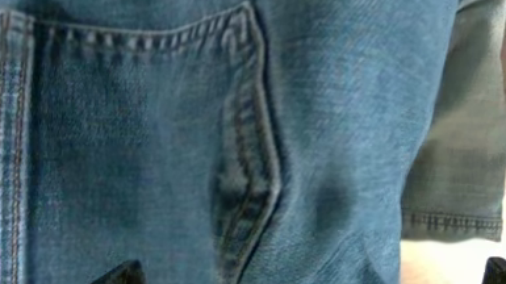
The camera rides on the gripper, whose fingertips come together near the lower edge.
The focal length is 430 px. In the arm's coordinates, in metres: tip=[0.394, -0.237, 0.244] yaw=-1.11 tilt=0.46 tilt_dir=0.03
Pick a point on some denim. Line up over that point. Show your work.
Denim: pixel (452, 196)
Spot straight below the gripper: (251, 160)
Error right in the image: about 0.129 m
Error up in the image: about -0.017 m
Image right, in the arm's axes = (cos(yaw), sin(yaw)) = (cos(-1.11), sin(-1.11)) = (0.445, -0.896)
Image up, in the arm's axes = (-sin(yaw), cos(yaw)) = (0.896, 0.445)
Move = error right * image right + error up * image up = 0.129 * (0.445, -0.896) + (-0.017) * (0.896, 0.445) = (0.042, -0.123) m
Target = tip + move = (0.394, -0.237) + (0.042, -0.123) = (0.436, -0.360) m
Length of the move = sqrt(0.042^2 + (-0.123)^2) = 0.130 m
Already lined up (within 0.02 m)? 0.130 >= 0.02, so no
